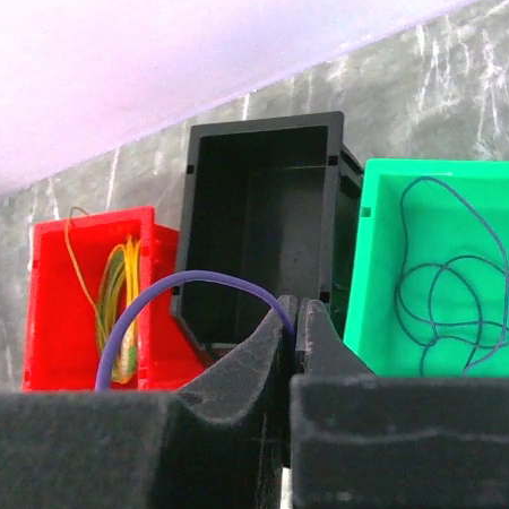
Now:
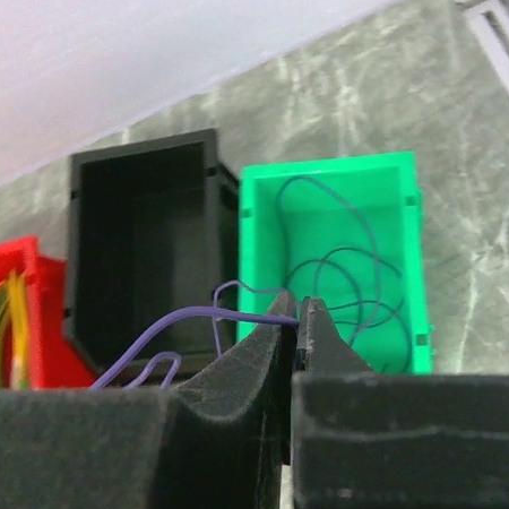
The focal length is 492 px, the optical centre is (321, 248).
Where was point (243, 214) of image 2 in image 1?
[363, 212]
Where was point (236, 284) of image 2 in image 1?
[349, 281]
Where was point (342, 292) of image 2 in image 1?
[460, 305]
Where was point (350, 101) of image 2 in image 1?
[496, 83]
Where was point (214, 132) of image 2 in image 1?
[338, 115]
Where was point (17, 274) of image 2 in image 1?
[133, 242]
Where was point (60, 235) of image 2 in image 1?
[177, 200]
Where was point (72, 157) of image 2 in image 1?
[192, 128]
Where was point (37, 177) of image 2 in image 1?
[159, 138]
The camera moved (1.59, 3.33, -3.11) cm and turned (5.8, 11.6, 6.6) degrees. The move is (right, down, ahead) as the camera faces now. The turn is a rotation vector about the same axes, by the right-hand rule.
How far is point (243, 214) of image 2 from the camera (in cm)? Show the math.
Match in image 1: (363, 212)
Lens distortion: small
Without the rotation = (363, 212) rotated by (-5.8, -11.6, -6.6) degrees = (262, 263)
Shift in y = 263 - 214 = 49 px
Pixels from centre = 263 - 248 = 15 px
Depth = (focal length * move down - pixels from centre * move ahead) / shift = (492 * 3.33 - 15 * (-3.11)) / 49 = (1638.36 - (-46.65)) / 49 = 1685.01 / 49 = 34.4 cm
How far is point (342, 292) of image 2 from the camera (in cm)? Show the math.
Match in image 1: (460, 305)
Lens distortion: small
Without the rotation = (460, 305) rotated by (-5.8, -11.6, -6.6) degrees = (367, 343)
Shift in y = 343 - 292 = 51 px
Pixels from centre = 343 - 248 = 95 px
Depth = (focal length * move down - pixels from centre * move ahead) / shift = (492 * 3.33 - 95 * (-3.11)) / 51 = (1638.36 - (-295.45)) / 51 = 1933.81 / 51 = 37.9 cm
